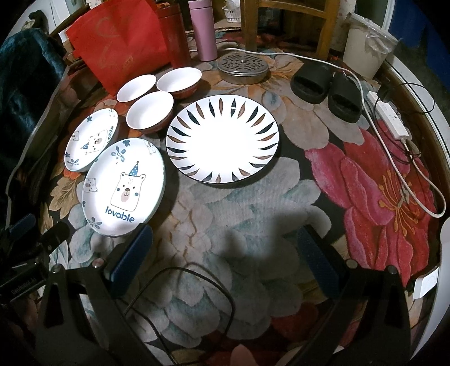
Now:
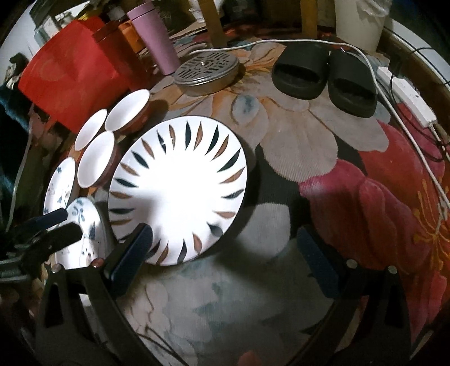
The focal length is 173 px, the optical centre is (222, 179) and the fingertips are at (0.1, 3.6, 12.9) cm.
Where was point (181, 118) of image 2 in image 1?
[229, 96]
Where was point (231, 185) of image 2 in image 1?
[265, 142]
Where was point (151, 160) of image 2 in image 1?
[202, 120]
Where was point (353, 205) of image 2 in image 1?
[337, 170]
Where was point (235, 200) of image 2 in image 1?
[269, 150]
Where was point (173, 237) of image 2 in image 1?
[222, 171]
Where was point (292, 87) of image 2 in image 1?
[303, 93]
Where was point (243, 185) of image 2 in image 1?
[275, 142]
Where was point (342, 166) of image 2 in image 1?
[331, 147]
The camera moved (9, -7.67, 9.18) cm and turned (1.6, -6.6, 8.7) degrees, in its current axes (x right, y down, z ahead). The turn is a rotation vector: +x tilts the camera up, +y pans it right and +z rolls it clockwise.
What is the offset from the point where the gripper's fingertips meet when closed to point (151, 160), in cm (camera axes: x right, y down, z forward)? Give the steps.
In image 1: (202, 120)
Lens distortion: small
Corrected for the turn = (202, 120) rotated by (-1.6, 6.6, -8.7) degrees = (214, 128)
Disparity in x = 214 - 151 = 63 px
Pixels from centre = 214 - 222 = -8 px
Depth = (focal length · move right - pixels from centre · move ahead) / disparity = (173 · 9 - (-8) · 9.18) / 63 = (1557 - (-73.44)) / 63 = 1630.44 / 63 = 25.9 cm
Right of the camera ≈ -11.3 cm
Down from the camera ≈ -2.9 cm
From the fingertips = (right, down, depth) - fingertips = (-11.3, -2.9, 25.9) - (0.1, 3.6, 12.9) = (-11.4, -6.5, 13.0) cm
Between the fingers? no
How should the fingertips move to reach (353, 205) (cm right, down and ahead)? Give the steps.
In image 1: (337, 170)
Lens distortion: too large to triangulate
Depth ≈ 15.9 cm
Right of the camera ≈ 15.5 cm
Down from the camera ≈ 3.1 cm
From the fingertips = (right, down, depth) - fingertips = (15.5, 3.1, 15.9) - (0.1, 3.6, 12.9) = (15.4, -0.5, 3.0) cm
Between the fingers? no
